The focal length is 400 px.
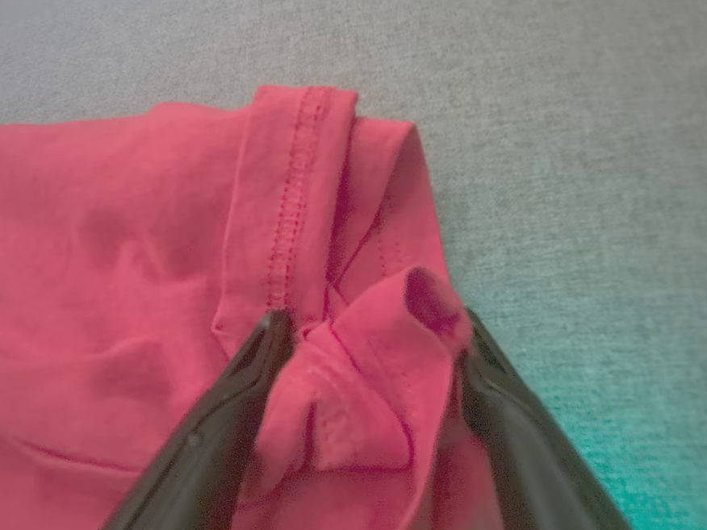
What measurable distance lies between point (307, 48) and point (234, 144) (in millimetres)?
71

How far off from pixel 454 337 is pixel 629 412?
0.041 m

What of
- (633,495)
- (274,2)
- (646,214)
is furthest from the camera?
(274,2)

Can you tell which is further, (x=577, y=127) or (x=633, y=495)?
(x=577, y=127)

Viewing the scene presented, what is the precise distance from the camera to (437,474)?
8.4 centimetres

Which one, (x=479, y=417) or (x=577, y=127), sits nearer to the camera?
(x=479, y=417)

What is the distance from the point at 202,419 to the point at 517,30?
150 mm

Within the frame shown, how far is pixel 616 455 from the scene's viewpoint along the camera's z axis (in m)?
0.079

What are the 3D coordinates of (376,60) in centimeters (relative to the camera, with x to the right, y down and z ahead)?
(0.8, -7.2, 14.3)

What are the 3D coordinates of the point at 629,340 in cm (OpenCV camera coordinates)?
(6.3, 1.7, 8.8)

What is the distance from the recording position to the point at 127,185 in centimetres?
11.2

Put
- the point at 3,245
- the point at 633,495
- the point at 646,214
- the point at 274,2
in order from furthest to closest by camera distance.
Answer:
the point at 274,2, the point at 3,245, the point at 646,214, the point at 633,495

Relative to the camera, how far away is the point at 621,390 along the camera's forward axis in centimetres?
8.4

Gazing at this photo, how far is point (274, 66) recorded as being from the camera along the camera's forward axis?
0.153 metres

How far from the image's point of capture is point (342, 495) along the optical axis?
0.277 ft

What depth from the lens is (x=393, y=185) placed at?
0.107 m

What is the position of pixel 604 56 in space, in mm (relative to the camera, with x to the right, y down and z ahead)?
(78, -65, 123)

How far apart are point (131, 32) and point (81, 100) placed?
4.6cm

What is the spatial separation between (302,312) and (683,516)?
0.092 metres

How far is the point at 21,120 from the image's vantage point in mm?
179

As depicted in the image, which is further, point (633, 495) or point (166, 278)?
point (166, 278)

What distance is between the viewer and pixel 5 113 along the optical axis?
0.186m
